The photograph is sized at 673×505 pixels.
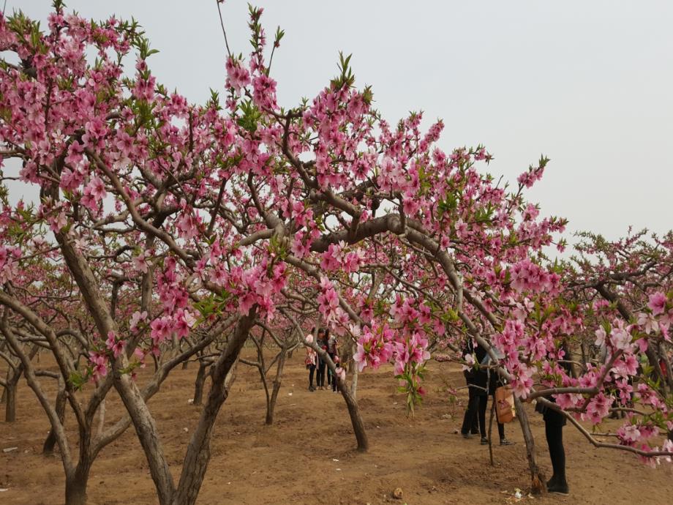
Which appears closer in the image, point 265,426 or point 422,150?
point 422,150

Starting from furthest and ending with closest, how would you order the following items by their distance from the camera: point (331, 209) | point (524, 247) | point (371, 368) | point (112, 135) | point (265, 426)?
point (265, 426)
point (524, 247)
point (331, 209)
point (112, 135)
point (371, 368)

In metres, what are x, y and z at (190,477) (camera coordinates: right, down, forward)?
(-1.32, 2.03, 4.01)

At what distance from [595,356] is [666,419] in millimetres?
14967

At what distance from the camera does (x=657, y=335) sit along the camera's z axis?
9.05 feet

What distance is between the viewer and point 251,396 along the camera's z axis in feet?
41.5

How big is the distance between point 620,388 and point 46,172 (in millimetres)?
5244

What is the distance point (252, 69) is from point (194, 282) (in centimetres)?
183

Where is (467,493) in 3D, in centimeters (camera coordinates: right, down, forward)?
(167, 308, 566)

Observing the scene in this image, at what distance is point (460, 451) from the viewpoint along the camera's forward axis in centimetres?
760

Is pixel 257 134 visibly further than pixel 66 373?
No

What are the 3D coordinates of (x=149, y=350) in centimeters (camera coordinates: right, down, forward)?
(-127, 67, 301)

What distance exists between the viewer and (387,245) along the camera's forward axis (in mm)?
7918

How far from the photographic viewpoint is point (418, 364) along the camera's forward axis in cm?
267

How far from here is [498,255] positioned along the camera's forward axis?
4770 mm

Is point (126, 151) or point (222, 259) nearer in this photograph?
point (222, 259)

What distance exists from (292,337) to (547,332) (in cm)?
1140

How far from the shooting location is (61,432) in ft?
16.9

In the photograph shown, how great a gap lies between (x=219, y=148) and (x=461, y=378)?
48.1ft

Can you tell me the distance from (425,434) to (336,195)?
6639mm

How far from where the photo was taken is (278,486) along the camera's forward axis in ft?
19.3

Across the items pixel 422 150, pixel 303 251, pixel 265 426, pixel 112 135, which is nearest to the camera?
pixel 303 251

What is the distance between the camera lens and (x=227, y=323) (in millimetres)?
3594
